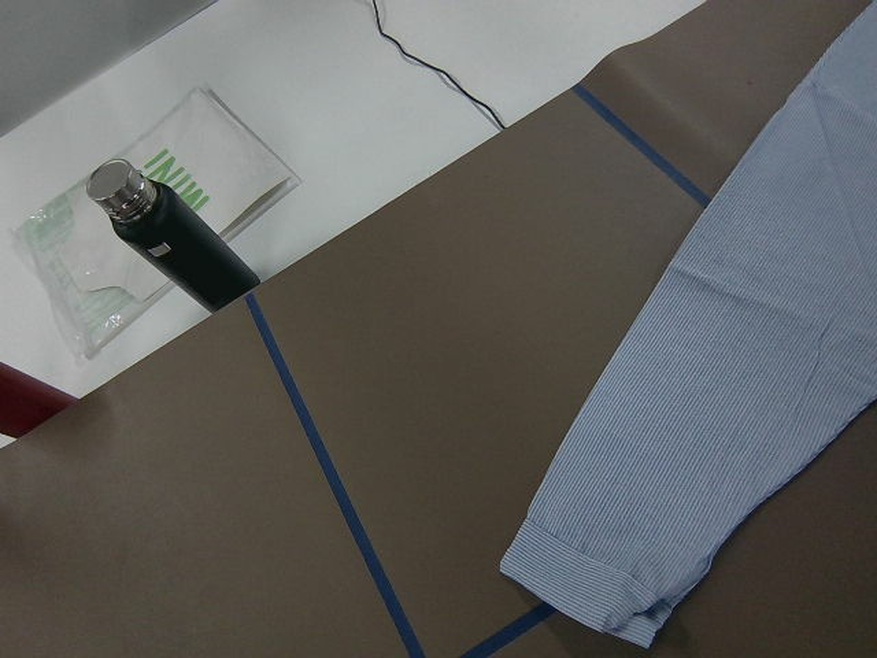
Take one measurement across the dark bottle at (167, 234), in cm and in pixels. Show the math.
Real span ≈ 6.8 cm
Edges: (145, 257), (192, 211)
Span in pixels = √((192 − 145)² + (257 − 211)²) = 66 px
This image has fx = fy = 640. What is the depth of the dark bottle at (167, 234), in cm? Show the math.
Distance = focal length × real span / span in pixels = 640 × 6.8 / 66 = 65.9 cm
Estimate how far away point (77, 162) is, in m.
0.997
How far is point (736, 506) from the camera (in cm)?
44.8
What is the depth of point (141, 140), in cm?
97.7
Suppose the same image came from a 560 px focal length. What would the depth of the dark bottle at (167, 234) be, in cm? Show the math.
Distance = focal length × real span / span in pixels = 560 × 6.8 / 66 = 57.7 cm
